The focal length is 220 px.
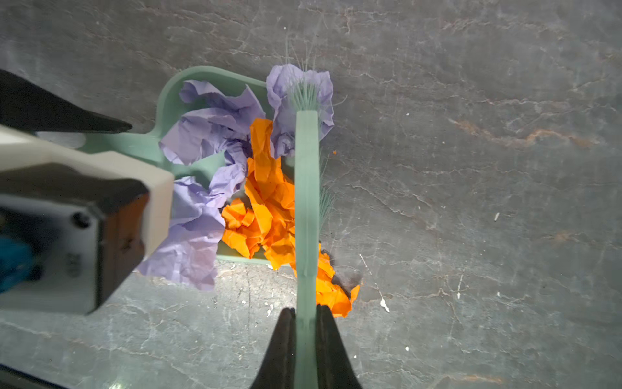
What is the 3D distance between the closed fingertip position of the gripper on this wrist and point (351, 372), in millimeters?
37

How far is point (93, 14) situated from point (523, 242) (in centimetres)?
45.9

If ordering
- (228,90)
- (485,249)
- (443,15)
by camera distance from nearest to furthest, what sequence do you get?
(228,90) < (443,15) < (485,249)

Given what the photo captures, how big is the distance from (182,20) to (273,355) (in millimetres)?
240

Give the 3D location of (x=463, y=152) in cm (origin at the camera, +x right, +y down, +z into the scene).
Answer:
(16.4, -3.9, 22.3)

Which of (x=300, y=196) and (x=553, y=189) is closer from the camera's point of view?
(x=300, y=196)

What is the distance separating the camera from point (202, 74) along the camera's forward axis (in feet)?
0.529

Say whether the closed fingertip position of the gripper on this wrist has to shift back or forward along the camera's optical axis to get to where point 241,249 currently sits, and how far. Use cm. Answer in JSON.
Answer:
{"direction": "forward", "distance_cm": 9.0}

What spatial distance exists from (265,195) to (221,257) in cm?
6.2

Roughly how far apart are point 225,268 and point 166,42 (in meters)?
0.194

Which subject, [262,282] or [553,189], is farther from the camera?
[553,189]

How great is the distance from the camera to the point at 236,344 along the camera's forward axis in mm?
213

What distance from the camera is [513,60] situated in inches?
8.71

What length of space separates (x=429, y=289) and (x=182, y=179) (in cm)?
26.2

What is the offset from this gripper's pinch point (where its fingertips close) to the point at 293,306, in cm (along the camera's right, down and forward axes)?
(-0.9, 5.4, 12.2)

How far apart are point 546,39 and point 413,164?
0.184m

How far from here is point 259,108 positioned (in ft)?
0.567

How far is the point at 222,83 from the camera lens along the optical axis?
0.551 feet

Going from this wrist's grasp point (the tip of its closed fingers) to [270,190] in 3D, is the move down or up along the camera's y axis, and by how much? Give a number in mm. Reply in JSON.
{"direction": "up", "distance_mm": 53}

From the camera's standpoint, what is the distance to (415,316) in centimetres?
23.2

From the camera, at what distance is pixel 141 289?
20.0cm

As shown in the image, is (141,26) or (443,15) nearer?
(141,26)

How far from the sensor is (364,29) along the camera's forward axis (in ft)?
0.665

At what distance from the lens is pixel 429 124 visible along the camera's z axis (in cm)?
21.7

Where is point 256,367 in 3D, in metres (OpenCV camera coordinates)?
(-0.047, 0.163, 0.217)

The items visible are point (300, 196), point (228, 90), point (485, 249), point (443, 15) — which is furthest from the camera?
point (485, 249)

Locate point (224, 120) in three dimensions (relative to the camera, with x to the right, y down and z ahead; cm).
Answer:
(-5.7, -4.9, 15.7)
